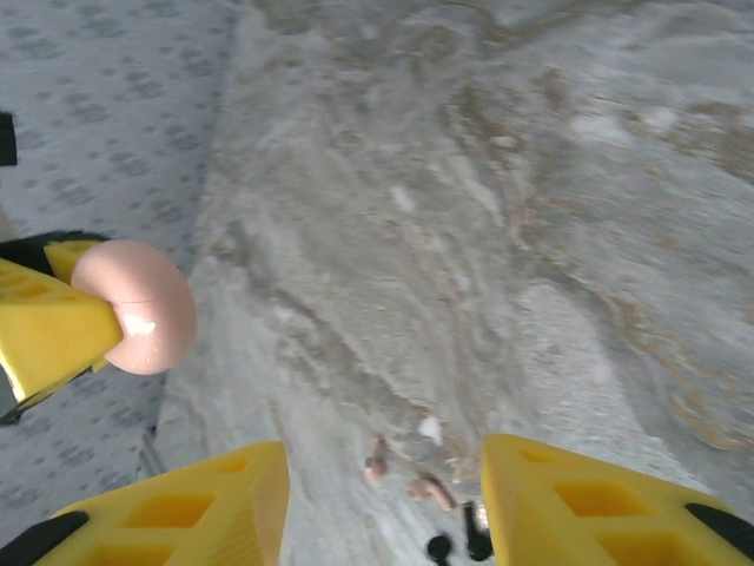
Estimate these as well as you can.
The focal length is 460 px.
How much should the hand move in the plane normal to the approach direction to point right at the pink disc located at [136, 304]? [mm] 81 mm left, then 1 mm up
What is the remaining forward travel for the fingers to reach the pink disc located at [136, 304]? [mm] 64 mm
